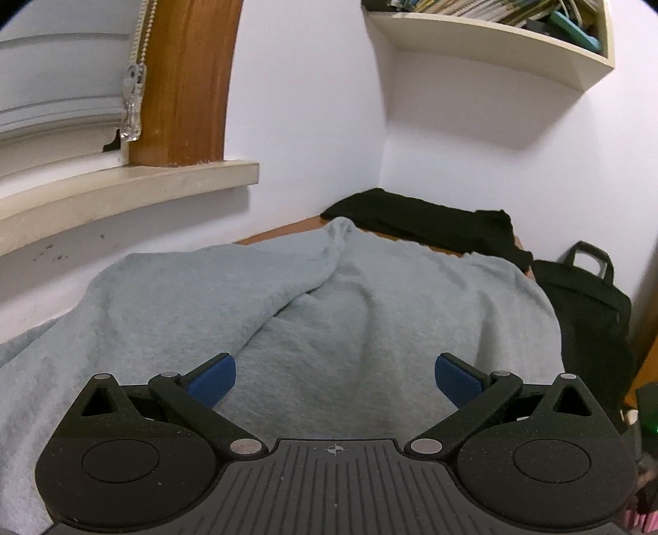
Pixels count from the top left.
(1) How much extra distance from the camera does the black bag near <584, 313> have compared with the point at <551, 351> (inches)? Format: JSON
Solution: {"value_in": 11.9}
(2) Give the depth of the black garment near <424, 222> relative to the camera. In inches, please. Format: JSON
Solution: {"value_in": 22.4}
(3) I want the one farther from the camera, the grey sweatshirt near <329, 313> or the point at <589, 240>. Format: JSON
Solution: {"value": "point at <589, 240>"}
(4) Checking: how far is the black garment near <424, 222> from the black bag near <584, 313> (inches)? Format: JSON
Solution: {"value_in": 17.8}
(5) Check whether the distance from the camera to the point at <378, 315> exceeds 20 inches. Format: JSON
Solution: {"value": false}
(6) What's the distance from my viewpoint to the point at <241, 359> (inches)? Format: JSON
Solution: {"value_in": 7.6}
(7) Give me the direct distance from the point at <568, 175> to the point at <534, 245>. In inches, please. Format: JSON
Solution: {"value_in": 8.9}
